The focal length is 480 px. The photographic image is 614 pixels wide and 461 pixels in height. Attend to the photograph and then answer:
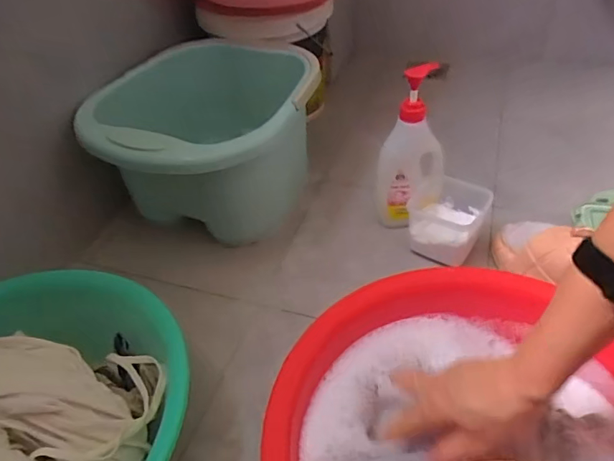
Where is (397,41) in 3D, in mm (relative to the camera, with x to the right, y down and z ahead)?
(218, -458, 1166)

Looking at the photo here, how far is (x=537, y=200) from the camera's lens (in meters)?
0.84

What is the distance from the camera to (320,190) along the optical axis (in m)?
0.87

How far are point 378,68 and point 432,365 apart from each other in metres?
0.84

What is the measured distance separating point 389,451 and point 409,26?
1.00 m

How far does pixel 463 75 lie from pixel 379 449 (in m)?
1.04

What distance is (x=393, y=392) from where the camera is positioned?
47.6 centimetres

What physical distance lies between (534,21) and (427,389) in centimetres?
114.7

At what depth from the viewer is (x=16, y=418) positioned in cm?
41.9

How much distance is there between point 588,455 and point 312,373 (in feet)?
0.87

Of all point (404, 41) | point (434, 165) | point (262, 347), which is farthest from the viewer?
point (404, 41)

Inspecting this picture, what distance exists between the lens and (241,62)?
81.8 centimetres

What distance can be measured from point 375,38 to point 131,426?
38.78 inches

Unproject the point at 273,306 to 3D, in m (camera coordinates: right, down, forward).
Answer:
(-0.046, 0.105, 0.670)

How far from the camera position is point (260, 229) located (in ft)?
2.56

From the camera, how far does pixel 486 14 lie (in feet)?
3.94

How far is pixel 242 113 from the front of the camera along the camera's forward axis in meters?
0.90

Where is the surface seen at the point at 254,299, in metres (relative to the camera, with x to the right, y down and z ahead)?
(-0.074, 0.097, 0.683)

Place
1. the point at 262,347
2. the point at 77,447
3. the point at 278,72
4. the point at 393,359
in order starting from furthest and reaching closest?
the point at 278,72 → the point at 262,347 → the point at 393,359 → the point at 77,447

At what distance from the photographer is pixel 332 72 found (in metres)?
1.14

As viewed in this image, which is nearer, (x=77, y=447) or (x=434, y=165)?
(x=77, y=447)

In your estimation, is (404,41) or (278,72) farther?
(404,41)

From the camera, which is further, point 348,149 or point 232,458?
point 348,149
